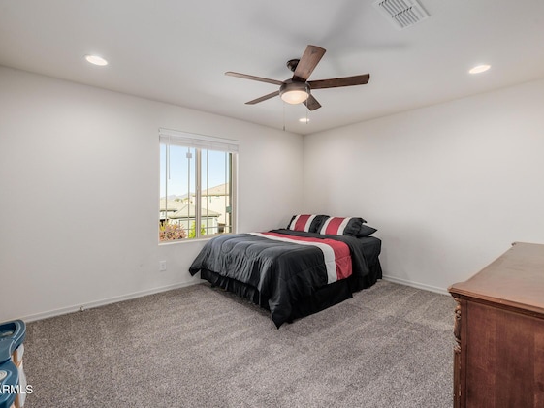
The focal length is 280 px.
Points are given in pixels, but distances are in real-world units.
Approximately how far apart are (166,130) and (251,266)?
6.80 feet

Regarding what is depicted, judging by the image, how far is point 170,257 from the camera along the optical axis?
368 cm

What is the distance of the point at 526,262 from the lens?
5.06 ft

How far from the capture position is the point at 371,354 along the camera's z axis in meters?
2.16

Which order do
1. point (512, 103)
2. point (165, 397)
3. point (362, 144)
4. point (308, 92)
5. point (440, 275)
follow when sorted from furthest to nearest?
point (362, 144), point (440, 275), point (512, 103), point (308, 92), point (165, 397)

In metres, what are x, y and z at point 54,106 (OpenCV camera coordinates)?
(-2.21, -0.99, 2.86)

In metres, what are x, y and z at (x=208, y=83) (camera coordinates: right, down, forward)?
(-0.68, -1.28, 2.99)

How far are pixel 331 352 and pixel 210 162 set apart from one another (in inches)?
117

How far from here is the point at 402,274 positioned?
393 centimetres

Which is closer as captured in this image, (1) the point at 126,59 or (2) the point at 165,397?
(2) the point at 165,397

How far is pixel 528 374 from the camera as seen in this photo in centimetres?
89

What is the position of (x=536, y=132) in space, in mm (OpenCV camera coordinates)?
(2754, -745, 2882)

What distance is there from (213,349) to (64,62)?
2839 mm

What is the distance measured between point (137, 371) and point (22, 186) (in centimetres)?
212

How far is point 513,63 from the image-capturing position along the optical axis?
8.26ft

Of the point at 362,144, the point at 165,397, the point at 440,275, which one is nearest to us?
the point at 165,397

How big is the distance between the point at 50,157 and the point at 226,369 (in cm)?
266

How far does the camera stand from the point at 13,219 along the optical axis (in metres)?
2.67

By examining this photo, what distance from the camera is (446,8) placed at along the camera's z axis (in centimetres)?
179

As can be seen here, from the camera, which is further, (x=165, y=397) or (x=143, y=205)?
(x=143, y=205)

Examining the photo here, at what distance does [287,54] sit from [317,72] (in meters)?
0.43

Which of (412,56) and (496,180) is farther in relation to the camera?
(496,180)

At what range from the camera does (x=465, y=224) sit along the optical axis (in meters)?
3.37
